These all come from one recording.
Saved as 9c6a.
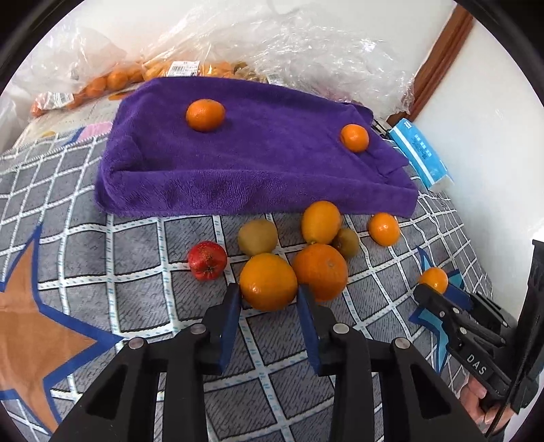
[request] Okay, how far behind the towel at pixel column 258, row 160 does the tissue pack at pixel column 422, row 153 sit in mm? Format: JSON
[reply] {"estimate_mm": 106}
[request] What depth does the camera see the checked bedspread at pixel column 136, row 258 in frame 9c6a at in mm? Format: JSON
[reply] {"estimate_mm": 118}
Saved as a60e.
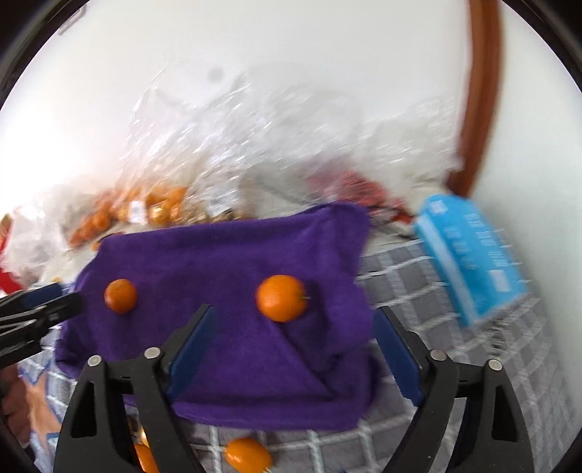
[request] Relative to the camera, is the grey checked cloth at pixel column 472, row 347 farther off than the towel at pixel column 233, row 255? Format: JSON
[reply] {"estimate": false}
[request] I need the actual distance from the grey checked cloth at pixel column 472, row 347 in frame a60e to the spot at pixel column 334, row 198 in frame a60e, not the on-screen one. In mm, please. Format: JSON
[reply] {"estimate_mm": 245}
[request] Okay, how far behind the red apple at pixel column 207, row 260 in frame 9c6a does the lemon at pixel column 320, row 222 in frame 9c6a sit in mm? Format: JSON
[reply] {"estimate_mm": 33}
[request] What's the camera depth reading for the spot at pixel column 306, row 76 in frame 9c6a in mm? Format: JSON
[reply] {"estimate_mm": 277}
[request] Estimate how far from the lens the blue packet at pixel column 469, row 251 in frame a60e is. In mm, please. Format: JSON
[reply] {"estimate_mm": 173}
